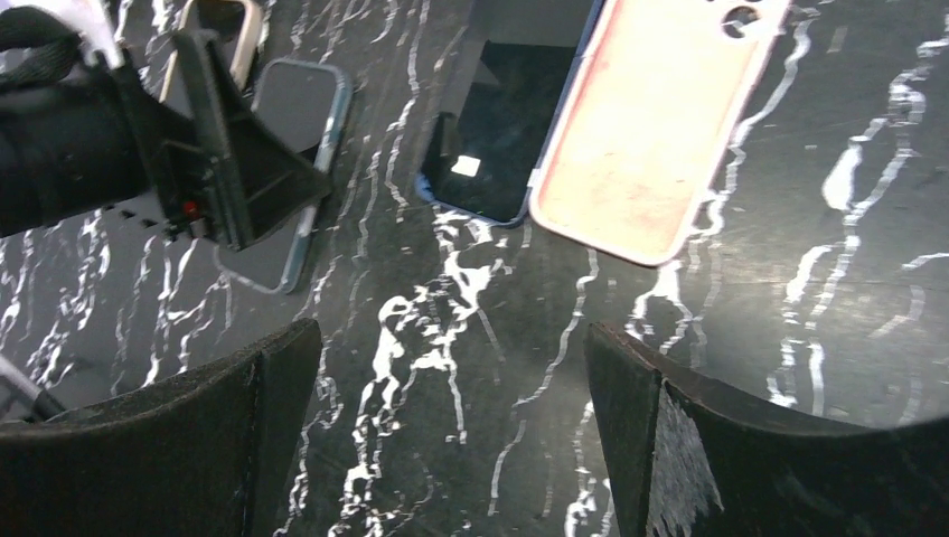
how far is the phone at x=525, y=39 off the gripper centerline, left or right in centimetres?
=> 3.7 centimeters right.
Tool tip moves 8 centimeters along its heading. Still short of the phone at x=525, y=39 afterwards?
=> Yes.
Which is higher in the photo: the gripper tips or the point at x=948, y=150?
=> The point at x=948, y=150.
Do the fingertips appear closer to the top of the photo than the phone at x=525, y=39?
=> No.
